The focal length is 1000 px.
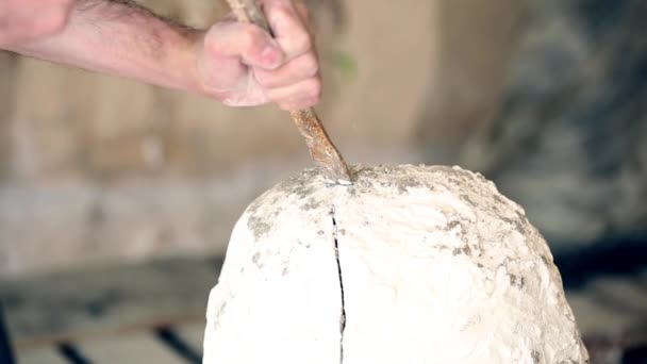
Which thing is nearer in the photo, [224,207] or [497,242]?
[497,242]

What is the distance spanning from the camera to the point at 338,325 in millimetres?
1306

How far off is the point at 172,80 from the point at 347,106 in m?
2.10

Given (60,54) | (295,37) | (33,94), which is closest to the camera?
(295,37)

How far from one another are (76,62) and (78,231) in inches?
81.8

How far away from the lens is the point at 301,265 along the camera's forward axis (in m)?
1.35

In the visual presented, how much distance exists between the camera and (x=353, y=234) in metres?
1.35

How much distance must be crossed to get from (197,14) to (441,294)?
2270 mm

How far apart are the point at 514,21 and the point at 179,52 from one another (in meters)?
2.28

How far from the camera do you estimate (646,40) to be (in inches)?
134

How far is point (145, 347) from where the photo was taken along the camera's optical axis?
121 inches

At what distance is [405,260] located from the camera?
133cm

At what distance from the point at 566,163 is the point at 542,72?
0.34 metres

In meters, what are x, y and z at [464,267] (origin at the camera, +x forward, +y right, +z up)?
(1.34, 0.19, -0.11)

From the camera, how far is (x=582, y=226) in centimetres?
361

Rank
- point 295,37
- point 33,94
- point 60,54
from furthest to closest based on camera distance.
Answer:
1. point 33,94
2. point 60,54
3. point 295,37

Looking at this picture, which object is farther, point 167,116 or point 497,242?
point 167,116

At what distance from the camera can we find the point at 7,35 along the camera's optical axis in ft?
4.54

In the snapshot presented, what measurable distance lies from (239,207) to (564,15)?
1341 mm

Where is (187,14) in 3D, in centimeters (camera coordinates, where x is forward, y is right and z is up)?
(339, -46, 57)

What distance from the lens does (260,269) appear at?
1.38m

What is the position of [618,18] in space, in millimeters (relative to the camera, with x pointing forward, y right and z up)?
(3404, 1006, 556)

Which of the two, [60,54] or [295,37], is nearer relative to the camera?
[295,37]
